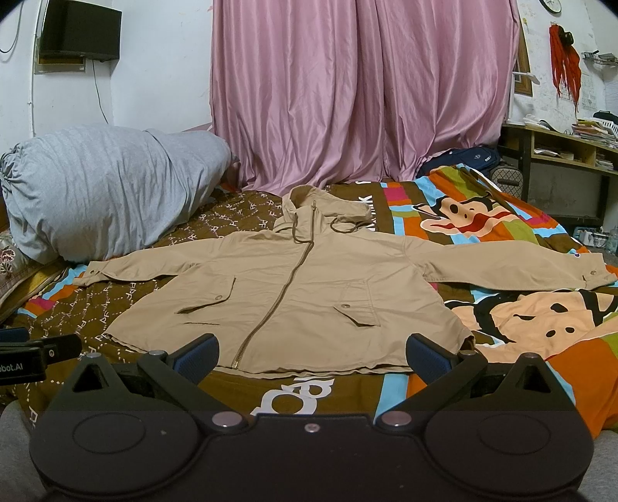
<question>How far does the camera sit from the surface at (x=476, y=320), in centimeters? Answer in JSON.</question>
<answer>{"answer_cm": 39.0}</answer>
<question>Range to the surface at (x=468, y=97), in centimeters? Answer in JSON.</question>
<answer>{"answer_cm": 120.6}</answer>
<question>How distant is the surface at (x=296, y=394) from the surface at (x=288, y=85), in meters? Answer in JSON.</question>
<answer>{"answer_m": 1.276}</answer>
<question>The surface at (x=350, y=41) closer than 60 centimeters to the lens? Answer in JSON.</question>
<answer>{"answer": false}</answer>
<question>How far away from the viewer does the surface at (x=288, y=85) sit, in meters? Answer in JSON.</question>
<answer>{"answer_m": 1.122}</answer>
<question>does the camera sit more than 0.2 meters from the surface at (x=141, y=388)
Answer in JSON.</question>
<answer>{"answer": false}</answer>
